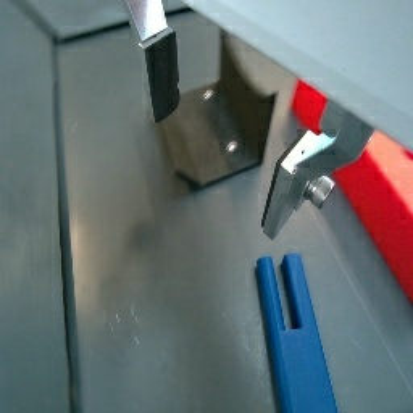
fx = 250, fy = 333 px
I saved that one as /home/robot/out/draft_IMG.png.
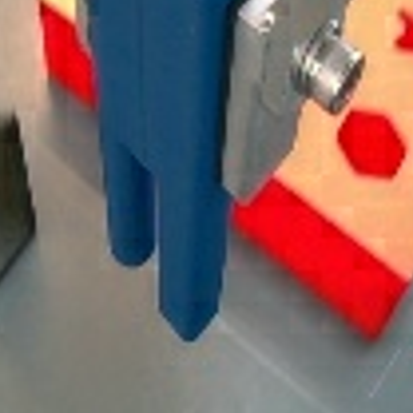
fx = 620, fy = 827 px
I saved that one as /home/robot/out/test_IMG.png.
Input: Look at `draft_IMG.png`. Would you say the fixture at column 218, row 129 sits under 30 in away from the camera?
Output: yes
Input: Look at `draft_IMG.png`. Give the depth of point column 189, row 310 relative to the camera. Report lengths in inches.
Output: That's 8.8 in.
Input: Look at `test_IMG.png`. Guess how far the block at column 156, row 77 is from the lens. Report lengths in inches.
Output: Approximately 4.9 in.
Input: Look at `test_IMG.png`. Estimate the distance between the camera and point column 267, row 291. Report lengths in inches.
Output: Depth: 13.1 in.
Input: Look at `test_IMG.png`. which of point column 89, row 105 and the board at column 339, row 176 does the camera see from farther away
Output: Looks like point column 89, row 105.
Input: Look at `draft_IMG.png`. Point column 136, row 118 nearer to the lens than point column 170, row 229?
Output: no
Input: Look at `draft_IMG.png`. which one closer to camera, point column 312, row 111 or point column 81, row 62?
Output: point column 312, row 111
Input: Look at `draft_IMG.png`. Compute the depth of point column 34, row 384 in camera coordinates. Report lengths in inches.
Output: Its depth is about 7.0 in.
